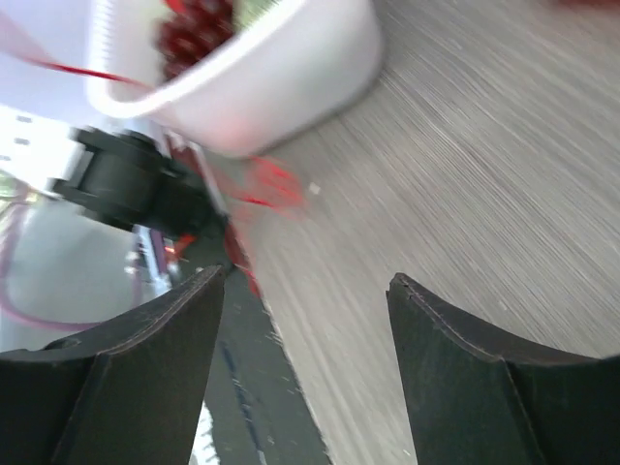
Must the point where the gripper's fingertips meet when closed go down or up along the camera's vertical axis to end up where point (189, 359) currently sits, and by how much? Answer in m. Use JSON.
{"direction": "down", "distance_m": 0.019}

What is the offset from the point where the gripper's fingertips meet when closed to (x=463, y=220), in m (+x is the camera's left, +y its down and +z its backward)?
(-0.122, -0.027, -0.147)

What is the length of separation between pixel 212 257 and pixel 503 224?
0.934ft

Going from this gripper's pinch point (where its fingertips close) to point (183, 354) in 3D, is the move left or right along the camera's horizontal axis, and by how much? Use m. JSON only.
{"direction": "left", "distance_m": 0.032}

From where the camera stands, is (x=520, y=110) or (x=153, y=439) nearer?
(x=153, y=439)

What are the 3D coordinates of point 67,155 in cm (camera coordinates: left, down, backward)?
(20.5, -6.4, -31.5)

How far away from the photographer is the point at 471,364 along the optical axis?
73mm

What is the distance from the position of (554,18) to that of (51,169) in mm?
433

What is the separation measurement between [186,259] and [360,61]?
0.278m

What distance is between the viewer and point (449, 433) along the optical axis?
84 millimetres

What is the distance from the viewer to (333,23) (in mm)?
291

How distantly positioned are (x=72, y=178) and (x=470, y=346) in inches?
13.47

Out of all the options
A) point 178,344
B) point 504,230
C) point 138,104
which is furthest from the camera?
point 138,104

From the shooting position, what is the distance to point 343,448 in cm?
29.0

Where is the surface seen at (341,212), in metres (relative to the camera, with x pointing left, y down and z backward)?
(-0.028, -0.018, -0.354)

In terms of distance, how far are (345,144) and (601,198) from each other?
212 millimetres

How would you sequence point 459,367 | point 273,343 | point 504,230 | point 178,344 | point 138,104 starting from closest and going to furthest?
point 459,367 < point 178,344 < point 504,230 < point 138,104 < point 273,343

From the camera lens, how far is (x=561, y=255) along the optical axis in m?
0.257

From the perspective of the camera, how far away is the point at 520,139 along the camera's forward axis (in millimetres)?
293

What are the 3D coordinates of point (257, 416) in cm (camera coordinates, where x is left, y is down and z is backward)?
(4.8, 16.3, -33.4)

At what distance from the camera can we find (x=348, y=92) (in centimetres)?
36.6

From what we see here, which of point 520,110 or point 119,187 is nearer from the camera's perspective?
point 520,110

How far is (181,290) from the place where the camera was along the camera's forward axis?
0.116 metres

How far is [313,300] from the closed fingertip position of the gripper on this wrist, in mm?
196

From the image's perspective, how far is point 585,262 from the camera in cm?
24.9

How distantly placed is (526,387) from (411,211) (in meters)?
0.274
